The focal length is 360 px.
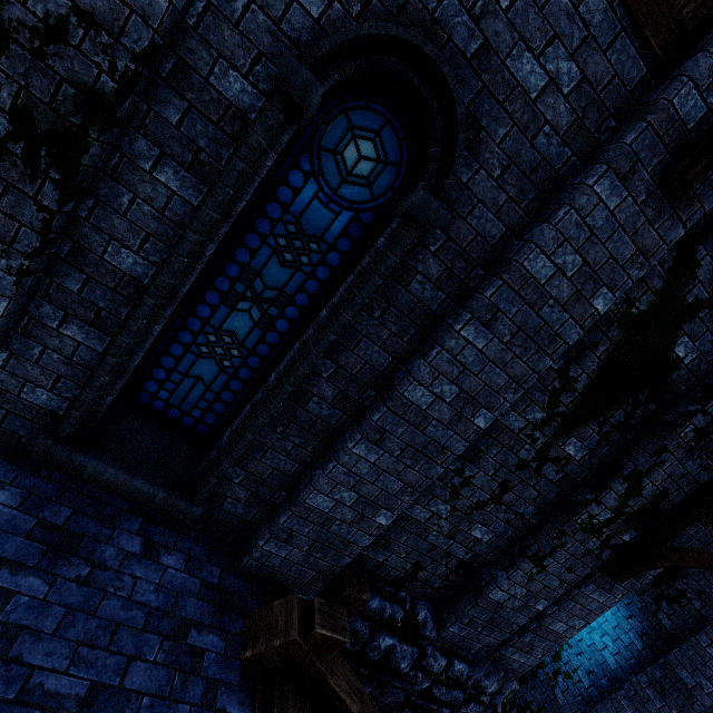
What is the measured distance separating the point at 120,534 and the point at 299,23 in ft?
14.5

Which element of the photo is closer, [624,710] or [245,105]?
[245,105]

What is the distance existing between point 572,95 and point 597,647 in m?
11.5

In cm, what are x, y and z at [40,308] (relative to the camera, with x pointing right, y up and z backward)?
(-252, 39, -285)

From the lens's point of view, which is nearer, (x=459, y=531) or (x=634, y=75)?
(x=634, y=75)

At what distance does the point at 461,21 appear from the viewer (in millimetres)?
2500

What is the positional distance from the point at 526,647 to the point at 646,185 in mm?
6003

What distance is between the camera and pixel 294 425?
356cm

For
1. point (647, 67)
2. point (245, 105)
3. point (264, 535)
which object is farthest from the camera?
point (264, 535)

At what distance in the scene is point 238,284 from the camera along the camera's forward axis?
11.2 ft

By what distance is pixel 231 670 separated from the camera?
3074mm

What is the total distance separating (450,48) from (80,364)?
3832 millimetres

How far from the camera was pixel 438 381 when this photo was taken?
10.7 ft

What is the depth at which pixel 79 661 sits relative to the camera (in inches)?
98.5

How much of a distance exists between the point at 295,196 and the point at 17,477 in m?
3.49

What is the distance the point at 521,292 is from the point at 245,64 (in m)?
2.67

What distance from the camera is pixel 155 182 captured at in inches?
103

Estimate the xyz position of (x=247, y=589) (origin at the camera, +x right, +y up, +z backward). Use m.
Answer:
(-1.14, -2.45, -3.75)

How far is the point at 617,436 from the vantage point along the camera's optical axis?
4188mm

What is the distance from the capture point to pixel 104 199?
2.63m

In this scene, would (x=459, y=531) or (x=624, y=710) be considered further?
(x=624, y=710)

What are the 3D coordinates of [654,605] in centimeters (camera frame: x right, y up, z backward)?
(684, -571, -818)

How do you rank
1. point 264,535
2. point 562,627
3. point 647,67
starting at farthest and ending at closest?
point 562,627 > point 264,535 > point 647,67
